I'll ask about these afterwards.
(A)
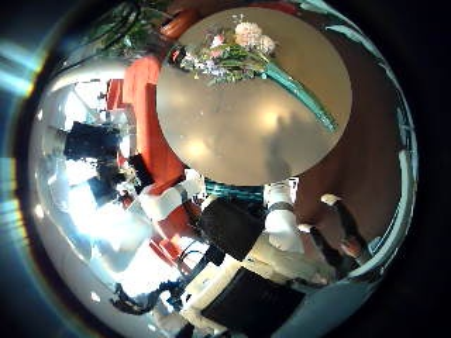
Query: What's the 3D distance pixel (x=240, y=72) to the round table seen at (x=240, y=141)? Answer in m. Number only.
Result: 0.235
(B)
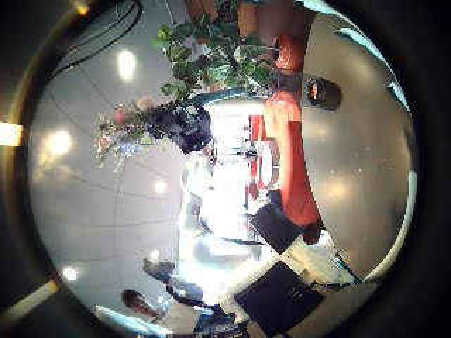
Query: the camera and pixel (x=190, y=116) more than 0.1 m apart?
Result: Yes
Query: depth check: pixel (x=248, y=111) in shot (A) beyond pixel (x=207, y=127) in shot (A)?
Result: No
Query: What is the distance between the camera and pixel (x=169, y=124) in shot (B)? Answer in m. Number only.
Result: 0.248
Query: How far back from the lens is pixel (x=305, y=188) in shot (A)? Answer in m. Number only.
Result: 0.951
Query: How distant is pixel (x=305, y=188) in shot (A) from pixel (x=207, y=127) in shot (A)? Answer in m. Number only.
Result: 1.158
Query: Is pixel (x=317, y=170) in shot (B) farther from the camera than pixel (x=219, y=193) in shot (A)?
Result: No
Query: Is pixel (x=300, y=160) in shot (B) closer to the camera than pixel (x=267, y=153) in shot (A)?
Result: No
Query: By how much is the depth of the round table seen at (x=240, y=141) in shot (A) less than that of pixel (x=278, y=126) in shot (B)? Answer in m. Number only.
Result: 1.223
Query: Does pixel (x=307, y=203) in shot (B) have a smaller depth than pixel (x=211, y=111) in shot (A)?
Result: No
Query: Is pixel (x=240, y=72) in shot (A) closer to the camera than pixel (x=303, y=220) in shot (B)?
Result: Yes
